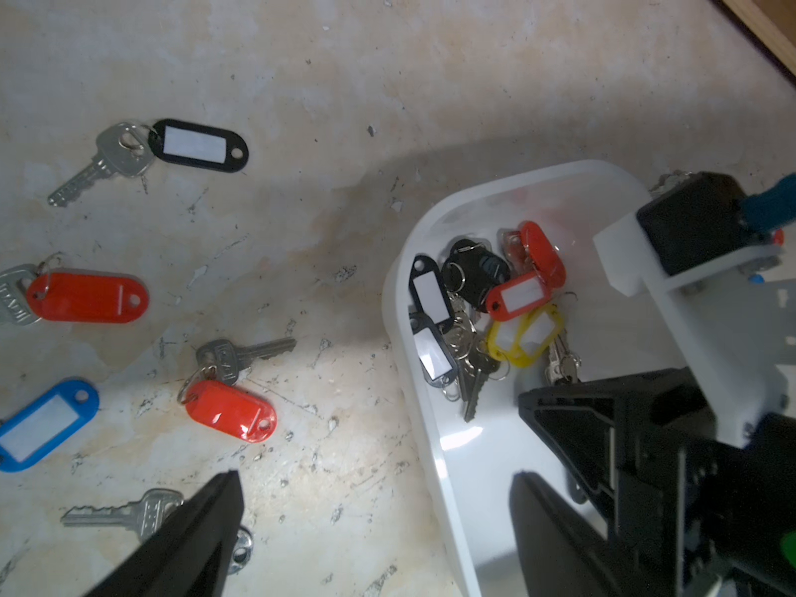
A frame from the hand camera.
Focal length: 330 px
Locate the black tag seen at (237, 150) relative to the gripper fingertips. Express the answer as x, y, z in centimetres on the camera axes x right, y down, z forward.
(-8.5, -12.8, 9.2)
